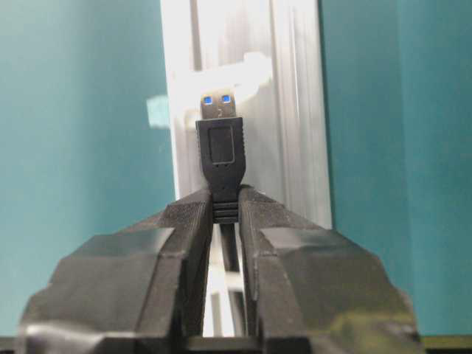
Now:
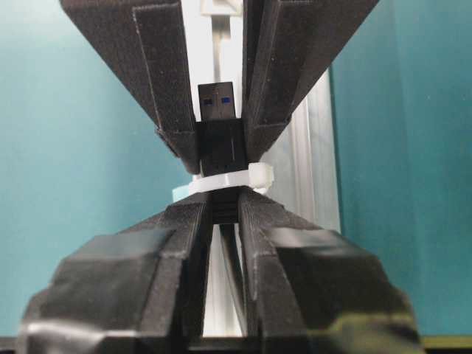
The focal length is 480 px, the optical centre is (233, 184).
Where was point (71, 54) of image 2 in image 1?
out of view
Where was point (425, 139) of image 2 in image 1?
[423, 51]
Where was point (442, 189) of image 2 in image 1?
[438, 103]
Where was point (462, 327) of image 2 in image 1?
[453, 245]
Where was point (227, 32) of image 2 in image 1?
out of view
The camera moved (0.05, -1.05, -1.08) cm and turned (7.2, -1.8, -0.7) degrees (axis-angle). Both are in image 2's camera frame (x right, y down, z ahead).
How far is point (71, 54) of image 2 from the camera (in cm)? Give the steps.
Same point in image 1: out of view, so can't triangulate
Depth ~ 22.6 cm
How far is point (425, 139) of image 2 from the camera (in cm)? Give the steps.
Same point in image 1: (423, 51)
Lens distortion: small
Corrected for the turn = (423, 51) rotated by (-7.2, 1.8, 0.7) degrees = (437, 115)
Disparity in y = 115 - 139 = -24 px
Pixels from centre = 115 - 184 = -69 px
Depth = (focal length * move down - pixels from centre * move ahead) / disparity = (480 * (-1.05) - (-69) * (-1.08)) / (-24) = (-504 - 74.52) / (-24) = -578.52 / (-24) = 24.1 cm
